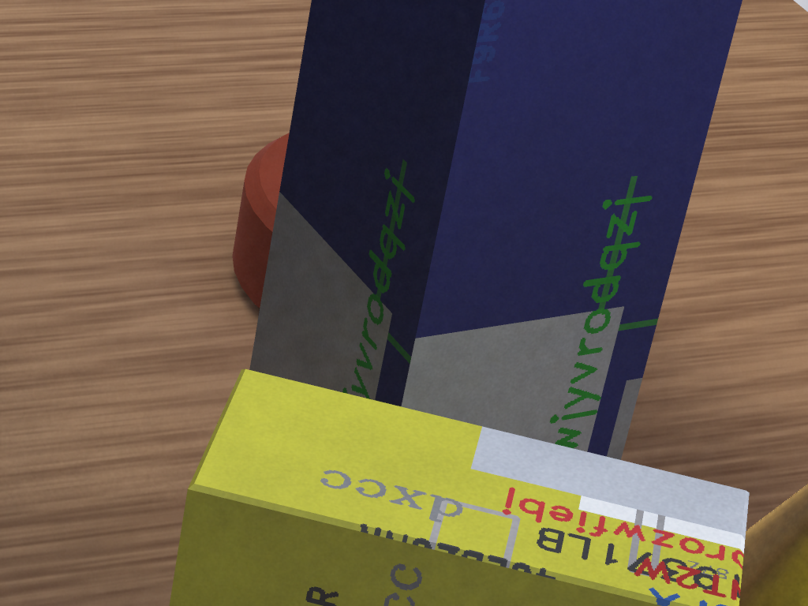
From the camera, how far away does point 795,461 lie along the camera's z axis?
73.8 cm

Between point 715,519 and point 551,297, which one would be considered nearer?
point 715,519

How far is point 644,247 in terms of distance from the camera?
1.858ft

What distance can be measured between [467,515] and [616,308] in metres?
0.171

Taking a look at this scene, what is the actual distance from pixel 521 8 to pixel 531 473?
125mm

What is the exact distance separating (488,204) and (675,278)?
0.972 ft

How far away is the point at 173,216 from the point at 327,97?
240 mm

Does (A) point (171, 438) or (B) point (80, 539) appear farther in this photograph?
(A) point (171, 438)

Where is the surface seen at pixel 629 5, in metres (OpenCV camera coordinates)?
(0.048, -0.063, 0.524)

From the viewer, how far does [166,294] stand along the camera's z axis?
2.484 feet

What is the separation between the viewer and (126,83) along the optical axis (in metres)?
0.875

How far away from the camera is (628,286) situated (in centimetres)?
57.1

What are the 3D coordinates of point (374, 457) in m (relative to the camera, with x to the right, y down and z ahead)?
(-0.005, 0.026, 0.419)

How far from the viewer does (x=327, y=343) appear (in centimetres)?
58.1

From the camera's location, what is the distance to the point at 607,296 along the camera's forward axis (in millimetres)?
569

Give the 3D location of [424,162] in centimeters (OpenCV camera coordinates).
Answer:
(0.4, -3.0, 53.3)

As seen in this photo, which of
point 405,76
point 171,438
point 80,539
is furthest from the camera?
point 171,438

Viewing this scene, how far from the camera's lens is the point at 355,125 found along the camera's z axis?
0.556m

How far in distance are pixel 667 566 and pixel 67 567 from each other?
0.263 metres

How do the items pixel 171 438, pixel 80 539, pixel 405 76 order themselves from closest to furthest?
pixel 405 76 < pixel 80 539 < pixel 171 438

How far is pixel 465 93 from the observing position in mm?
515

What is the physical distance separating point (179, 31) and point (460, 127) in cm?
41.6

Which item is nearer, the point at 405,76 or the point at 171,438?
the point at 405,76
